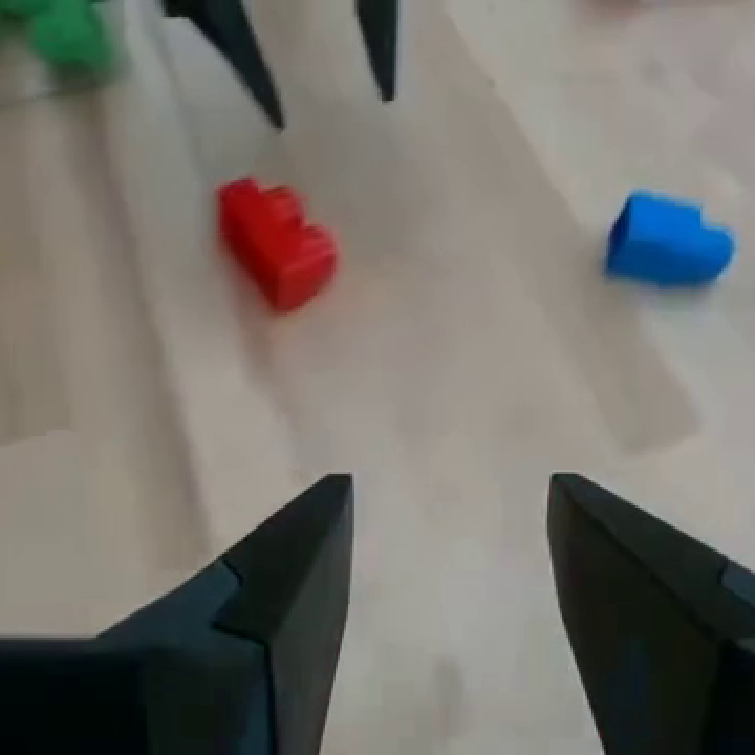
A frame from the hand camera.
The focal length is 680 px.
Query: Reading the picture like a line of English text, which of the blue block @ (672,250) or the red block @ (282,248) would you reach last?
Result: the blue block
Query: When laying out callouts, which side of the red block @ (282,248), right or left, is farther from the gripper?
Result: left
